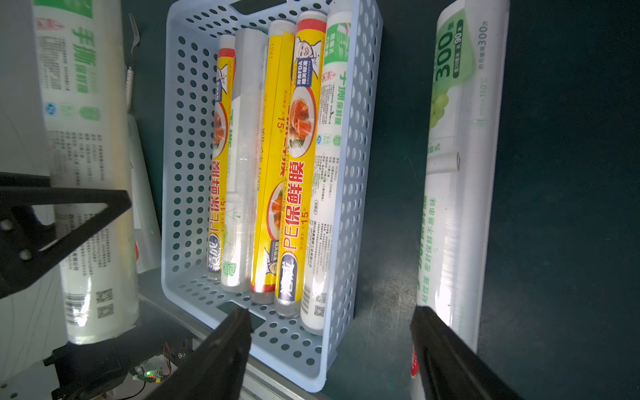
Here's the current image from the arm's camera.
To get my fingers lined up with the basket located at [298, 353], which way and how far do I move sideways?
Answer:
The arm's lateral step to align the jaws with the basket is 2.9 centimetres left.
Question for the scene: gripper goes 20 centimetres ahead in its facing direction — is the basket still beyond it? Write 1 for yes and 0 for no.
Answer:
0
